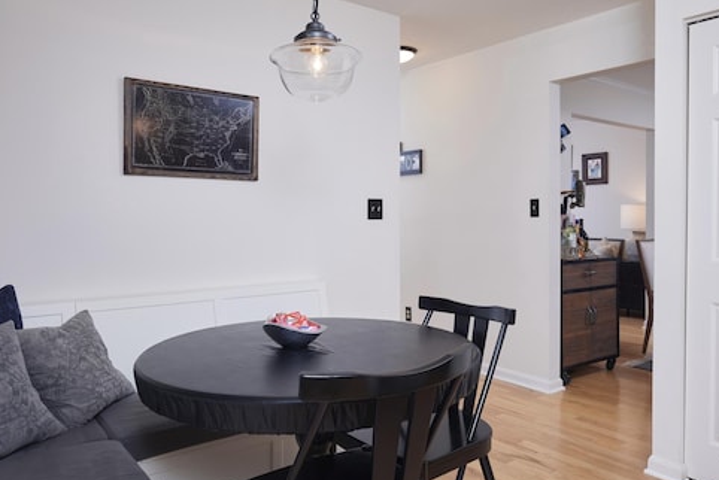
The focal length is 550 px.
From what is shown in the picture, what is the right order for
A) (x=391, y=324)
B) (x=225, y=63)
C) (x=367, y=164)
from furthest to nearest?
(x=367, y=164)
(x=225, y=63)
(x=391, y=324)

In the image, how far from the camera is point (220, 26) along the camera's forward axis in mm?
2767

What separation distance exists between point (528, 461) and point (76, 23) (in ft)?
9.36

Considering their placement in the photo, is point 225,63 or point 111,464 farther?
point 225,63

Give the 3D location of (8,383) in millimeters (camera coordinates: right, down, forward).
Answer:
(-1020, 417, 1674)

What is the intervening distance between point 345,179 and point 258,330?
1.36 m

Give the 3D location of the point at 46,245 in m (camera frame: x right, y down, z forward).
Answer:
(-1.28, 0.02, 2.34)

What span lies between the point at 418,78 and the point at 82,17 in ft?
9.31

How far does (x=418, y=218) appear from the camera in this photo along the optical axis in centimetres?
469

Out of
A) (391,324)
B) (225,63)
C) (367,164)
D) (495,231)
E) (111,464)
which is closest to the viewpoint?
(111,464)

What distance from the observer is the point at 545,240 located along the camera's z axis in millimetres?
3708

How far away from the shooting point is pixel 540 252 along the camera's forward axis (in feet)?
12.2

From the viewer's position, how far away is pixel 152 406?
55.7 inches

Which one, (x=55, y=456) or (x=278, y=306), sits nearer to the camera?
(x=55, y=456)

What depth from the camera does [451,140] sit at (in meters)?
4.36

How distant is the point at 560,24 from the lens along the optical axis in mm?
3538

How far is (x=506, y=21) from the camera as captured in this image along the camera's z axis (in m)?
3.50

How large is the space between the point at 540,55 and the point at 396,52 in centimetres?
104

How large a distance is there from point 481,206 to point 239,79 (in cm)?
210

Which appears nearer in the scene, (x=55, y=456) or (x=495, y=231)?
(x=55, y=456)

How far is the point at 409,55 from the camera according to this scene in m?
4.06

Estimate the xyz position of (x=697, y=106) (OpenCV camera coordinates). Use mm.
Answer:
(1469, -580, 2335)

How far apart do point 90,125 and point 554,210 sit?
2.81 meters
